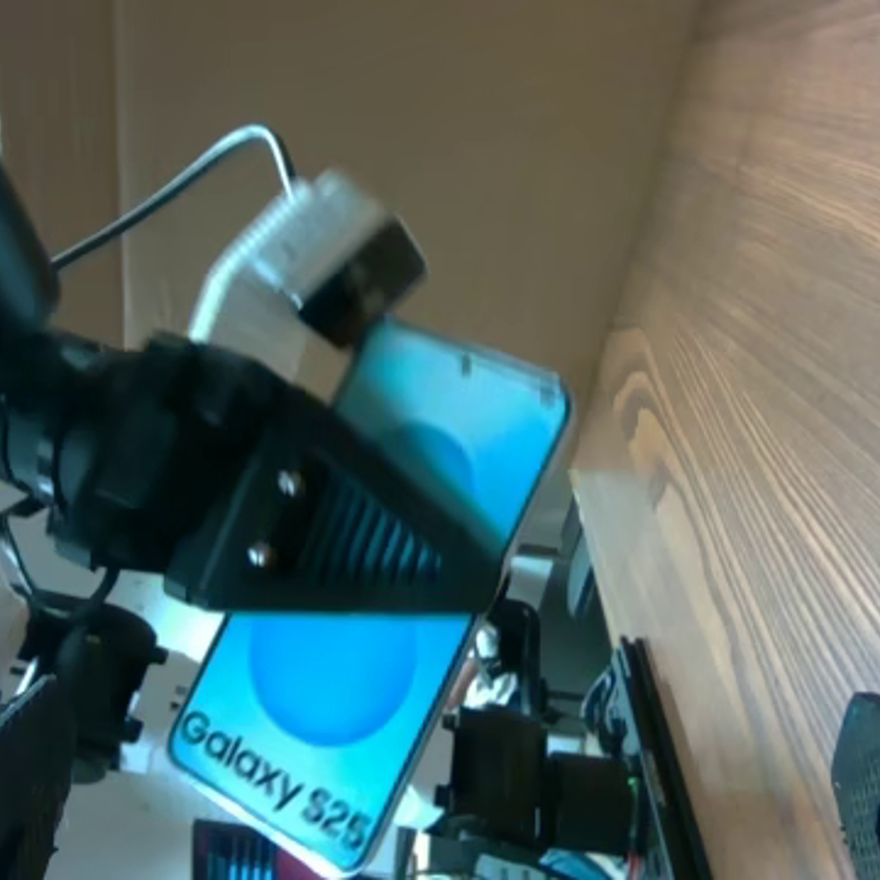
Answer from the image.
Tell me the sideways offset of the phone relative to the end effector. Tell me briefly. 4.0 centimetres left, approximately.
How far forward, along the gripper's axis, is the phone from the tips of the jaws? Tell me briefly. The phone: 9.5 centimetres.
